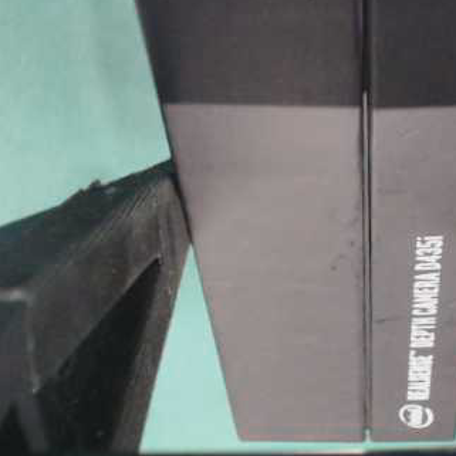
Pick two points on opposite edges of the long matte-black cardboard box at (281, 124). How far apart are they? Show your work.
Actual span ≈ 2.9 cm
Opposite edges: (167, 125), (361, 124)
Apparent span = √((361 − 167)² + (125 − 124)²) = 194 px
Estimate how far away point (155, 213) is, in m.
0.142
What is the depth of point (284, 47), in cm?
12.6
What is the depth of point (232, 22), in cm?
12.2
